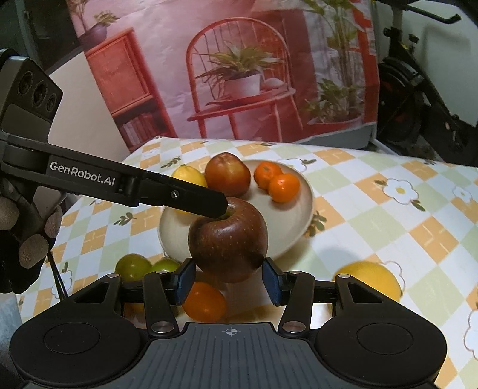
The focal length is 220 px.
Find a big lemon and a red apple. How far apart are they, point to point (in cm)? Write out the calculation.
Big lemon: pixel (374, 274), depth ~ 13.1 cm
Red apple: pixel (228, 247), depth ~ 13.0 cm
Difference across the image ~ 10.8 cm
Depth difference = 13.1 - 13.0 = 0.1 cm
Distance = sqrt(difference across the image**2 + depth difference**2) = sqrt(10.8**2 + 0.1**2) = 10.8 cm
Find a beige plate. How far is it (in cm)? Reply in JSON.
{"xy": [287, 222], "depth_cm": 26.0}
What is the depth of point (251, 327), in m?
0.056
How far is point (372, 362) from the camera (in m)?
0.035
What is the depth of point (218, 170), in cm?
29.0
